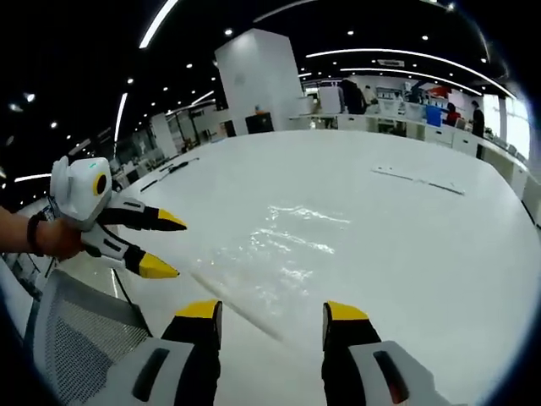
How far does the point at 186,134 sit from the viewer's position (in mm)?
4544

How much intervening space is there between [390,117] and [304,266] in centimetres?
208.8

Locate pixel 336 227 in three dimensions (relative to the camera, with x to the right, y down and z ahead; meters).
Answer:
(0.105, 0.022, 0.277)

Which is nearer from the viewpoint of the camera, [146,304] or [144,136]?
[146,304]

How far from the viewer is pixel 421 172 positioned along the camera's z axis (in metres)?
0.369

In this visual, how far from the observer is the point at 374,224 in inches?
10.28

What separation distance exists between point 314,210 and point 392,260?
0.171m

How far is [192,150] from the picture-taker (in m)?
1.456

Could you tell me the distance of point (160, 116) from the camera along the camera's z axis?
385.8cm

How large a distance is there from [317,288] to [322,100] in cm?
220.6

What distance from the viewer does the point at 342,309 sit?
3.14 inches

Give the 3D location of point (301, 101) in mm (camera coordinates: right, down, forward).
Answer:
(386, -1461, 1956)

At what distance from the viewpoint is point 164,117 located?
155.92 inches

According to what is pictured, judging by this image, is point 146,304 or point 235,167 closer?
point 146,304

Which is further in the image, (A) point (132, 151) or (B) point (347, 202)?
(A) point (132, 151)

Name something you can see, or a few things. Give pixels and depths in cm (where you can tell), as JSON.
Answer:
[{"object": "bag", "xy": [292, 245], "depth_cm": 26.4}, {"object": "table", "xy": [439, 254]}, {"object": "white pillar", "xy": [258, 80], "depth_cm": 178.4}]

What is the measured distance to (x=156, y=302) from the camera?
0.682 ft

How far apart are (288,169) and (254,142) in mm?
594
